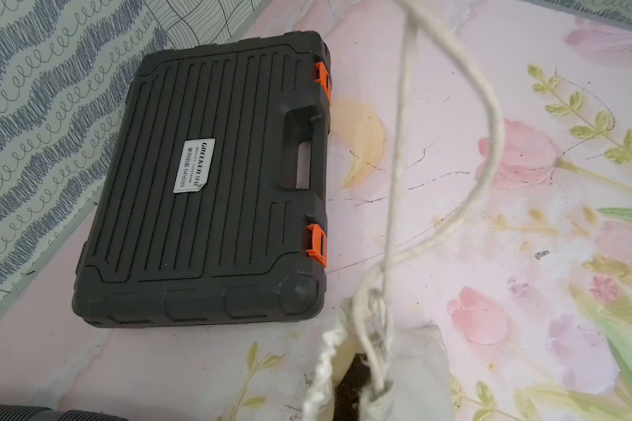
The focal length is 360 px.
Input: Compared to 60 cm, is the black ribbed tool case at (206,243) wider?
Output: No.
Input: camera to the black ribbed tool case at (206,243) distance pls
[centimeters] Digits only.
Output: 39.2
